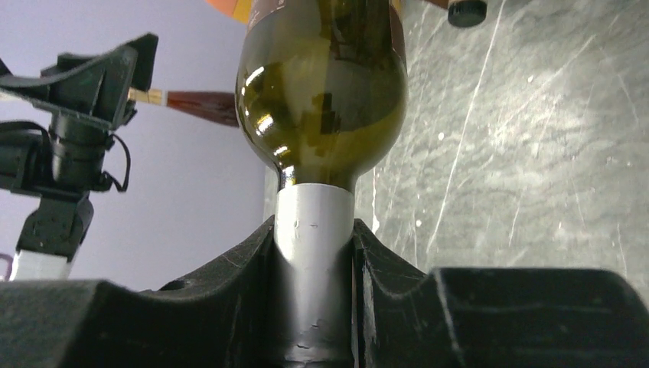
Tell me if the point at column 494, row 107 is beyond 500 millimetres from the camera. No
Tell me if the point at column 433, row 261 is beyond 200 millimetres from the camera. Yes
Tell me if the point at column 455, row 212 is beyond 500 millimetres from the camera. No
